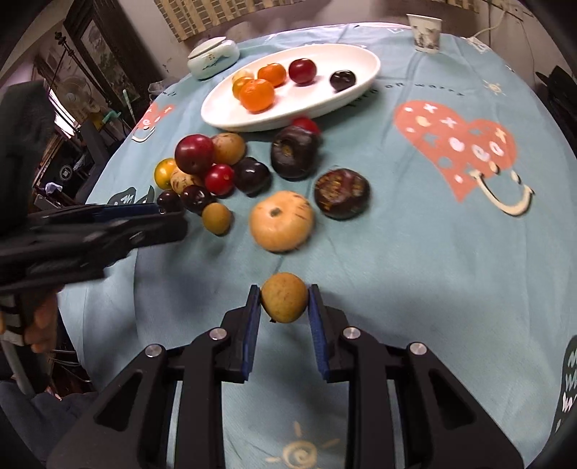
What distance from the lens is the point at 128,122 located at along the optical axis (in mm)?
1310

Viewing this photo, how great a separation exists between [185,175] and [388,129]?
20.7 centimetres

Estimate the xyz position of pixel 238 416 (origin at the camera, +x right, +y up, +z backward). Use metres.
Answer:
(-0.033, -0.127, -0.114)

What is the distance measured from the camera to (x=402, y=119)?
184 mm

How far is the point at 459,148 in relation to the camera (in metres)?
0.151

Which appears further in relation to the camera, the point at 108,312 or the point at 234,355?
the point at 108,312

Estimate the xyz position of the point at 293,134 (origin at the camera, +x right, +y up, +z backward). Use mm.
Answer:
(6, 84, -169)

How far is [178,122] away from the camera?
0.331 metres

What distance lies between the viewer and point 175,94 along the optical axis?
1.390 ft

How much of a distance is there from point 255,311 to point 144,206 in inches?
5.39

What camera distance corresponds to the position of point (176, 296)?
0.173m

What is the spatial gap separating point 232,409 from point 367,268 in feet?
0.454

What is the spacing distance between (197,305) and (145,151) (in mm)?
325

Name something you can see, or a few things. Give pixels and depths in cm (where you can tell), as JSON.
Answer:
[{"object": "large peach-coloured fruit", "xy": [282, 221], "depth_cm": 14.2}, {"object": "small tan fruit", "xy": [284, 299], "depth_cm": 10.5}, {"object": "white oval plate", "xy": [230, 120]}, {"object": "patterned cup", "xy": [426, 32]}, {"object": "pale lidded bowl", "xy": [213, 58], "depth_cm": 37.0}]

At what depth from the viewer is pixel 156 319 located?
0.167 metres

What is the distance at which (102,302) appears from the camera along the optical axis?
7.86 inches

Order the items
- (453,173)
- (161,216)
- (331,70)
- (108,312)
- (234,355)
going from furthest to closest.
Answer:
(331,70)
(108,312)
(453,173)
(161,216)
(234,355)

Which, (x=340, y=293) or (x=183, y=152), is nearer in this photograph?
(x=340, y=293)
